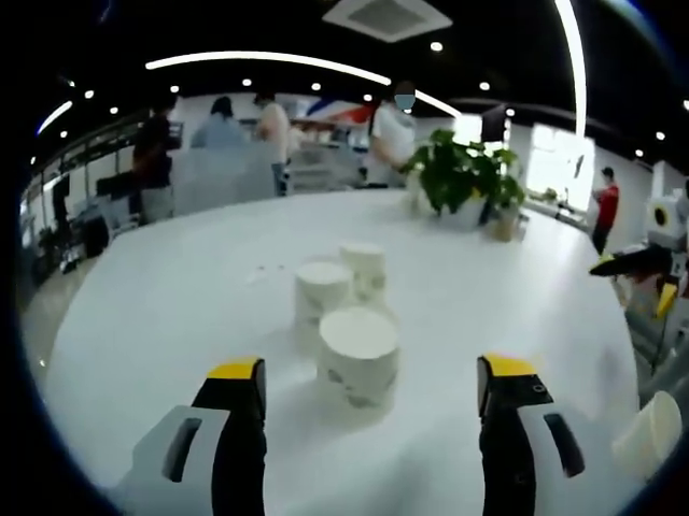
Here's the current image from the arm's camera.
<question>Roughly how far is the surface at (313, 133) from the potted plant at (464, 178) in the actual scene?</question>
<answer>~494.7 centimeters</answer>
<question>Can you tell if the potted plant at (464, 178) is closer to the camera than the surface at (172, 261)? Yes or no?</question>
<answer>No</answer>
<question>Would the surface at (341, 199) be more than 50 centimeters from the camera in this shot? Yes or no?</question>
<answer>Yes</answer>
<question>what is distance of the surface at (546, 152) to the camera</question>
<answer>~339.4 centimeters</answer>
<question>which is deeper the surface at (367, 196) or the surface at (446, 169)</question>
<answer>The surface at (367, 196)</answer>
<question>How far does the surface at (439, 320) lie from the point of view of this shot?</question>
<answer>~27.8 centimeters</answer>
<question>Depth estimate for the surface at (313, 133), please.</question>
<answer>~447.0 centimeters</answer>
